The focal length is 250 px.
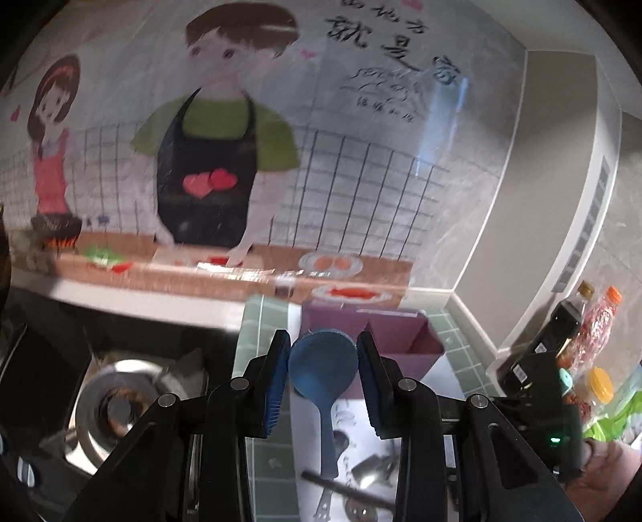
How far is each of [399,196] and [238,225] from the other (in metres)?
0.271

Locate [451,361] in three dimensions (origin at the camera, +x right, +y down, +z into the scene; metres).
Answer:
(0.248, 0.172, 0.405)

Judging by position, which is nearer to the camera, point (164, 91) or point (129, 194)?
point (164, 91)

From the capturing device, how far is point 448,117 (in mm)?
315

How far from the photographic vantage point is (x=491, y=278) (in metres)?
0.423

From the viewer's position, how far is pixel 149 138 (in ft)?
0.869

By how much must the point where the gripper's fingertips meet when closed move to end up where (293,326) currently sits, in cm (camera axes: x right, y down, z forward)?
(-4.9, 5.9, 28.6)

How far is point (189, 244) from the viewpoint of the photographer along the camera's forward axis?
375 millimetres

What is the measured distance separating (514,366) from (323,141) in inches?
20.86

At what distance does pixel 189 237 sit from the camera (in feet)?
1.210

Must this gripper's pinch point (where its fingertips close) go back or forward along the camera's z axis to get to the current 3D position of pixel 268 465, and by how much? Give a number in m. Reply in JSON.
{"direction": "forward", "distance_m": 0.079}

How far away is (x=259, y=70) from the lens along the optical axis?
0.248 m

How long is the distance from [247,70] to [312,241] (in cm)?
29.3

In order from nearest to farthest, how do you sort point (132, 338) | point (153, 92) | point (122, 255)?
point (153, 92) < point (132, 338) < point (122, 255)

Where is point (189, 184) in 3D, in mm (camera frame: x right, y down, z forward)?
(-203, -134, 322)

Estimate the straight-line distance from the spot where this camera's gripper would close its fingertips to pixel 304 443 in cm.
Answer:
21.5

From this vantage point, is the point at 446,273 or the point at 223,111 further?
the point at 446,273

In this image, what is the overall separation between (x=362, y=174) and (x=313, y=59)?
7.74 inches

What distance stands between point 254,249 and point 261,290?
7.8 centimetres

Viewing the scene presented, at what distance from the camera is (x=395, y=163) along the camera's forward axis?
1.166 feet

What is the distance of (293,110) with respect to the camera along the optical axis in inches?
11.45

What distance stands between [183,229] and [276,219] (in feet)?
0.517

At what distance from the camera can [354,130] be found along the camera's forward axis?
319 millimetres

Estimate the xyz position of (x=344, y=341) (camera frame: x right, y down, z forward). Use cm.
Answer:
(1.1, 3.3, 11.2)

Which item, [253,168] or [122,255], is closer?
[253,168]

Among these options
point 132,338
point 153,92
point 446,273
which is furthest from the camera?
point 446,273

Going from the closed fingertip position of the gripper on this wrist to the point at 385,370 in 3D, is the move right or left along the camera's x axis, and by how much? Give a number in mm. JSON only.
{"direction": "right", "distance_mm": 24}
